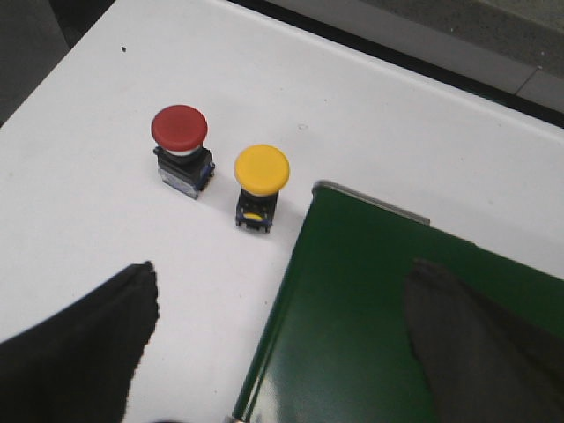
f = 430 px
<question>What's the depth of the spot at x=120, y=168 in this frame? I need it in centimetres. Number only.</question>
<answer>36.4</answer>
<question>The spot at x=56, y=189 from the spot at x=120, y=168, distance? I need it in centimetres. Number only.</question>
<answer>5.0</answer>
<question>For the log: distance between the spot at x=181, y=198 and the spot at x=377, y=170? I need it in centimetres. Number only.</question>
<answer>17.4</answer>
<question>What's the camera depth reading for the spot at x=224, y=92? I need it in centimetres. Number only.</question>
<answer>41.2</answer>
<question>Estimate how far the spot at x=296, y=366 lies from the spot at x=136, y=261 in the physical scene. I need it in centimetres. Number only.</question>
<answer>15.4</answer>
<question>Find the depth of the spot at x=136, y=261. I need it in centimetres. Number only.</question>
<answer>32.9</answer>
